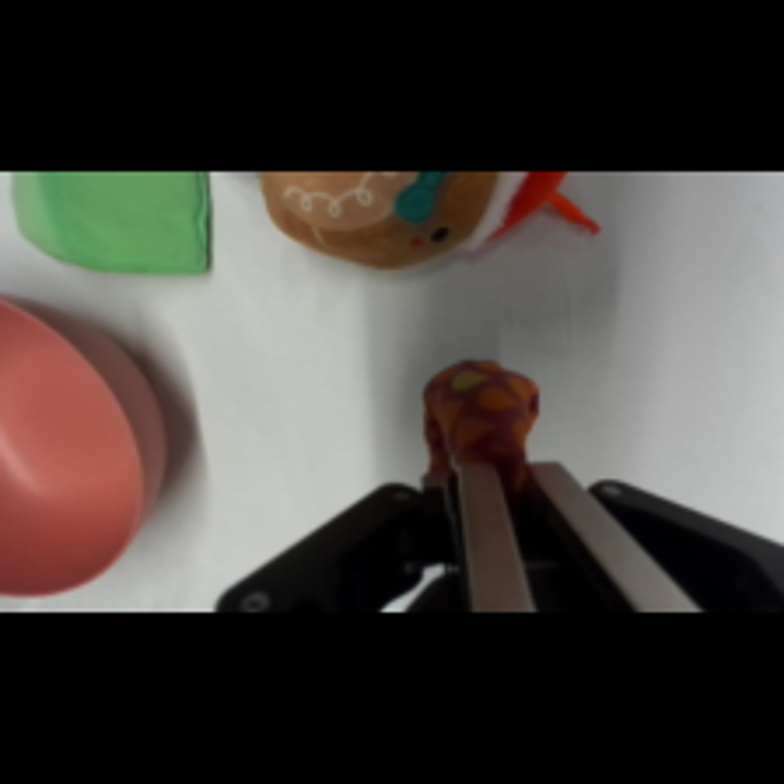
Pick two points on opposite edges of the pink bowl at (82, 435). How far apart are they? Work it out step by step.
True size ≈ 14.3 cm
Edges: (82, 323), (82, 582)
Apparent size = 582 − 323 = 259 px
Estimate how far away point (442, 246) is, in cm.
18.4
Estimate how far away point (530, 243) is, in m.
0.223
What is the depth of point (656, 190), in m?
0.213
